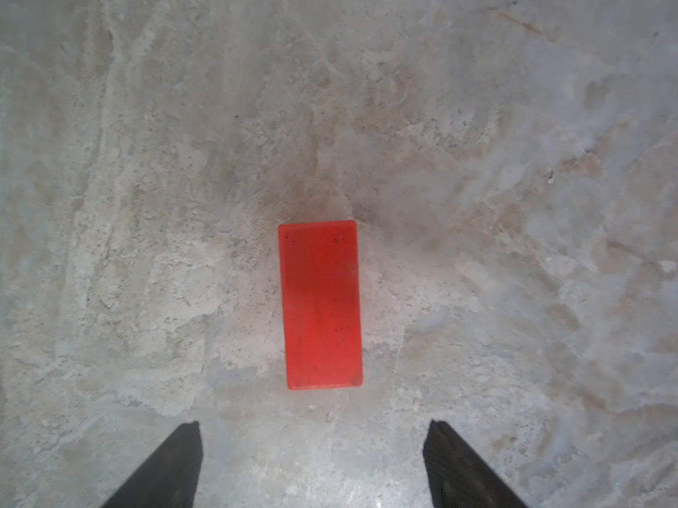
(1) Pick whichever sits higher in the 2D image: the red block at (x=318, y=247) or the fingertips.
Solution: In the 2D image, the red block at (x=318, y=247) appears higher than the fingertips.
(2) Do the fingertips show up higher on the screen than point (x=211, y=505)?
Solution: Yes.
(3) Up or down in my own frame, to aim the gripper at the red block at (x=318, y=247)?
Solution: It's up.
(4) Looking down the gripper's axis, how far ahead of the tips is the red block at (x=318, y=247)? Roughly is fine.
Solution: 5cm in the pointing direction.
